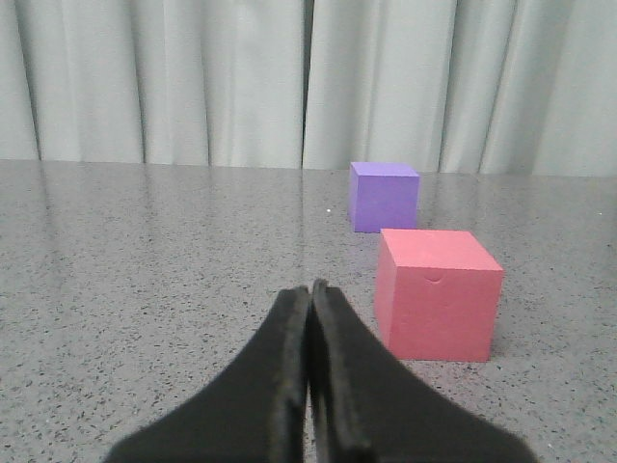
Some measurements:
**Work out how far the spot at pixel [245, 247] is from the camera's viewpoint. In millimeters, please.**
~427 mm

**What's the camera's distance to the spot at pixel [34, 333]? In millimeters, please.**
~292 mm

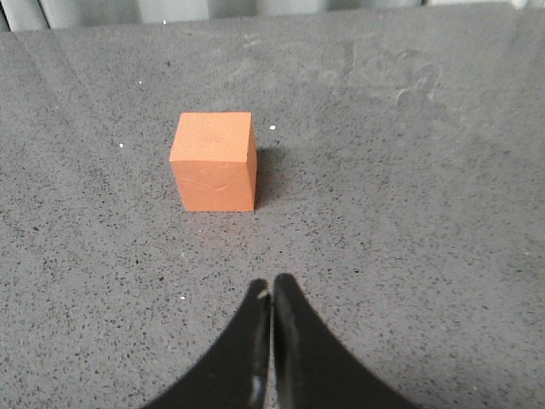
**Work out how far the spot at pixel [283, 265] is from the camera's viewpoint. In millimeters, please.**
~324 mm

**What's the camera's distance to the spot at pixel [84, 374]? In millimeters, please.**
~277 mm

